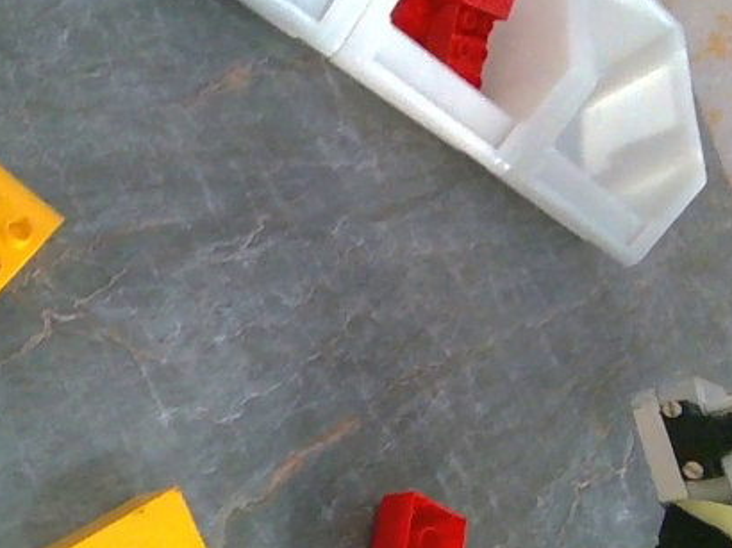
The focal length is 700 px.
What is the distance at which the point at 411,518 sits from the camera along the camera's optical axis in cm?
27.8

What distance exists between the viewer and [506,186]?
0.445m

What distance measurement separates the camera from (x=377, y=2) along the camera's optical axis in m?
0.330

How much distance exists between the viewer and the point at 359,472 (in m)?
0.297

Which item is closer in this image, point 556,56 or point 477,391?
point 477,391

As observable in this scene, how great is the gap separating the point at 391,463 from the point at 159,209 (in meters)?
0.148

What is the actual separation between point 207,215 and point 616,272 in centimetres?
31.8

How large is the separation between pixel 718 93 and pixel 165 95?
663 millimetres

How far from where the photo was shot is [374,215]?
35.8cm

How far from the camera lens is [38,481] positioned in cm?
21.2

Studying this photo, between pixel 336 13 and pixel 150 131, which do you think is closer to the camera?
pixel 150 131

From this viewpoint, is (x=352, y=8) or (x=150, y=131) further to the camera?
(x=352, y=8)

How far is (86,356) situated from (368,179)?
0.587 ft

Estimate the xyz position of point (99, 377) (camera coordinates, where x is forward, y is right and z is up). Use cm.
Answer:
(23.6, -9.3, -3.6)

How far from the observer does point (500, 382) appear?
377mm

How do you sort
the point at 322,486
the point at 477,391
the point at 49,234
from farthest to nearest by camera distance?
1. the point at 477,391
2. the point at 322,486
3. the point at 49,234

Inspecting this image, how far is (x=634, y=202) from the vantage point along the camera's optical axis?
1.517 ft

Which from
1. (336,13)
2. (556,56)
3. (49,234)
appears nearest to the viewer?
(49,234)

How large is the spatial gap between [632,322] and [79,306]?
37.7 cm

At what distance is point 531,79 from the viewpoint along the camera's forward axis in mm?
401

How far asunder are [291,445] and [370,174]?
15.2 cm

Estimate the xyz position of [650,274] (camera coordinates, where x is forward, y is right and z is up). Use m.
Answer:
(0.531, 0.206, 0.000)

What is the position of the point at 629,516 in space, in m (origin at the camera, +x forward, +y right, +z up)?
(0.411, 0.149, -0.138)
